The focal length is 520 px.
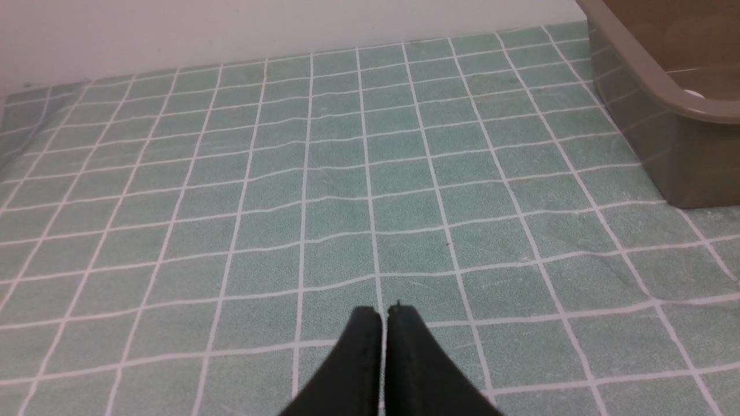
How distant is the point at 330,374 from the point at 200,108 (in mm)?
444

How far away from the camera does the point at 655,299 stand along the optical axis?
0.279 m

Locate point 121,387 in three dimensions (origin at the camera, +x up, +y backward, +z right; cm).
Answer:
(-8.9, -26.9, -12.8)

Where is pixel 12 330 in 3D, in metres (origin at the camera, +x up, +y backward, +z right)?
(-0.068, -0.304, -0.209)

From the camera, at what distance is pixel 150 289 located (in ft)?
1.044

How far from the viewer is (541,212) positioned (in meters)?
0.336

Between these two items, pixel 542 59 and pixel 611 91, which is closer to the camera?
pixel 611 91

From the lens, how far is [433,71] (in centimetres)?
49.4

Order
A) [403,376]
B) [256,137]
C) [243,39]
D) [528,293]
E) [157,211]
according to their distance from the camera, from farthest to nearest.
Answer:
1. [243,39]
2. [256,137]
3. [157,211]
4. [528,293]
5. [403,376]

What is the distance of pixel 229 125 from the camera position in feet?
1.499

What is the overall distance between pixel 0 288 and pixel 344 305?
222 mm

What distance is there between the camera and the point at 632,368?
0.821ft

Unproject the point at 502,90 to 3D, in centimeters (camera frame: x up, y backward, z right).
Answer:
(10.8, -45.6, 11.3)

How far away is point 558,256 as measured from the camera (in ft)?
1.007

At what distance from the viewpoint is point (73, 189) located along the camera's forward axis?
15.91 inches

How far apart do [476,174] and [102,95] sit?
0.382 meters

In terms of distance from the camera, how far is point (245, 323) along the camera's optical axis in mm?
292

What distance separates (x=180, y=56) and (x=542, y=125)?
37.0 cm

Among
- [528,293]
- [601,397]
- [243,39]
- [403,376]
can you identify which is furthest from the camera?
[243,39]

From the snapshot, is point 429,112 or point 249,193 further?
point 429,112

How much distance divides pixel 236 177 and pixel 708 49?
40.0 cm

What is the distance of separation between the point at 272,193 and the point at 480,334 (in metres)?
0.185

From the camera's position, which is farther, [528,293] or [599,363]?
[528,293]
